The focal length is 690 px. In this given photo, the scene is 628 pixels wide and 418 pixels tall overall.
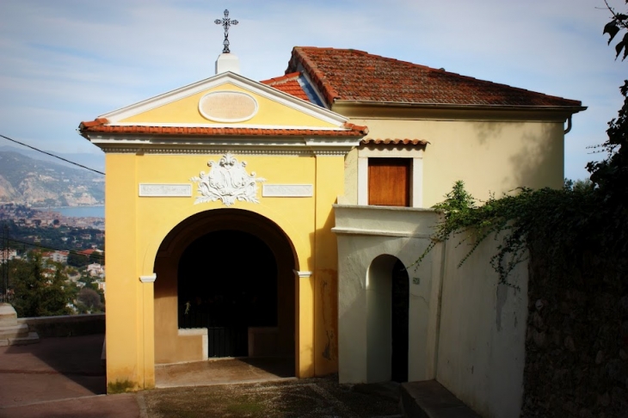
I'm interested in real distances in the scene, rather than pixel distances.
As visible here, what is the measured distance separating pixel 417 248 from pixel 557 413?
5817 mm

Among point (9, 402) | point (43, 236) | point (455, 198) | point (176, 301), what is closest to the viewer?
point (455, 198)

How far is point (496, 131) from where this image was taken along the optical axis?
15898 mm

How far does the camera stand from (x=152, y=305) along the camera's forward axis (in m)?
13.1

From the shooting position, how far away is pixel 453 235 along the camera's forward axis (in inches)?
390

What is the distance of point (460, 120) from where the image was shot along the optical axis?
617 inches

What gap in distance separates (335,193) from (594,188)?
7832mm

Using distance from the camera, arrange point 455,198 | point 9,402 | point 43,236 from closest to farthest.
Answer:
1. point 455,198
2. point 9,402
3. point 43,236

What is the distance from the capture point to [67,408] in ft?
39.0

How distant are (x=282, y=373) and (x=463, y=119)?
693 cm

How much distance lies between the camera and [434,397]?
9.11 metres

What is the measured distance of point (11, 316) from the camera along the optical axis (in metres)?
19.6

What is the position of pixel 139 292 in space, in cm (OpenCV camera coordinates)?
(-330, 159, 1307)

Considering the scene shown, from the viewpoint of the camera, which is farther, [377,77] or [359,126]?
[377,77]

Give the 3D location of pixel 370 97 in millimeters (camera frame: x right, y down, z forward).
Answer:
(1229, -2429, 15062)

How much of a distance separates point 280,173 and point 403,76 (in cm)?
497

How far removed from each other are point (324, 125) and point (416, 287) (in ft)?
12.5

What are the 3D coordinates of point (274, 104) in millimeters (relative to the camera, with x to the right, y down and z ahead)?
(-762, -2036, 13453)

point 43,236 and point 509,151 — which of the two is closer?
point 509,151

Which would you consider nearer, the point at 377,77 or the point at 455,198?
the point at 455,198

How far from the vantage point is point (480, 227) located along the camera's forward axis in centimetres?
827

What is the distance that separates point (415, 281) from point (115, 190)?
228 inches

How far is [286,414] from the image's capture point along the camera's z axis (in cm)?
1102
